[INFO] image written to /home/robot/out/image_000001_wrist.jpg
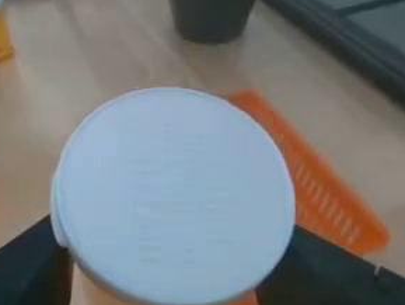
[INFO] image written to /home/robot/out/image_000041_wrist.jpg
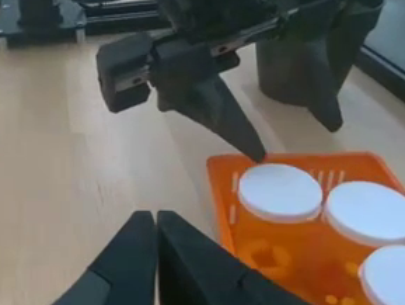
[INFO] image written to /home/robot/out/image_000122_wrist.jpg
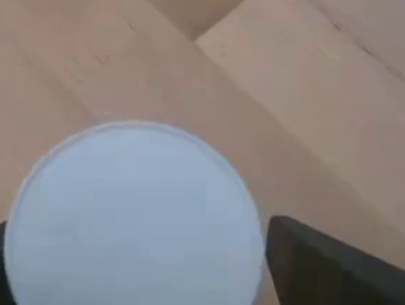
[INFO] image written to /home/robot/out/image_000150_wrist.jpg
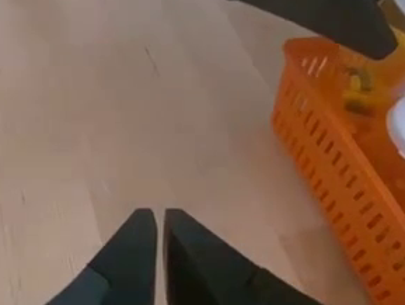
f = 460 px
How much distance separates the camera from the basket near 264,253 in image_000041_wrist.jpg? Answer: 11.1 inches.
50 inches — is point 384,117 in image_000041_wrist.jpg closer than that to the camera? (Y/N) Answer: Y.
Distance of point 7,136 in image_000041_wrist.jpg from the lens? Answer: 16.1 inches.
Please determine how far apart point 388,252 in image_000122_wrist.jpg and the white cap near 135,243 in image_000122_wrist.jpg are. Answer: 4.1 inches.
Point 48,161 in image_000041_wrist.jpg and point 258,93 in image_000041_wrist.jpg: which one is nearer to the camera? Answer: Point 48,161 in image_000041_wrist.jpg.
